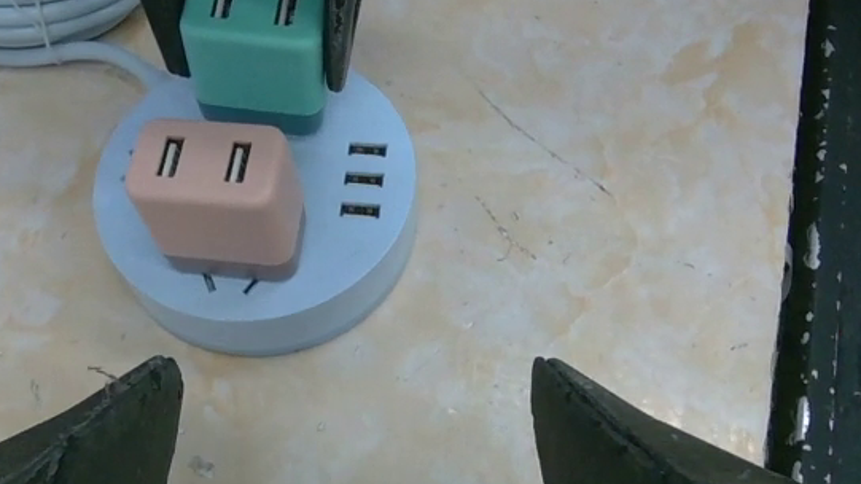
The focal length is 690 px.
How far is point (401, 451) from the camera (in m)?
0.216
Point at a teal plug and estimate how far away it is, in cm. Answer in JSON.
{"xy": [250, 24], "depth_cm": 18.8}
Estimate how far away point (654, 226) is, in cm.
24.5
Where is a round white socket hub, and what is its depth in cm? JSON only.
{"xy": [255, 319], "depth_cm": 20.8}
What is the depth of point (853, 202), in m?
0.242
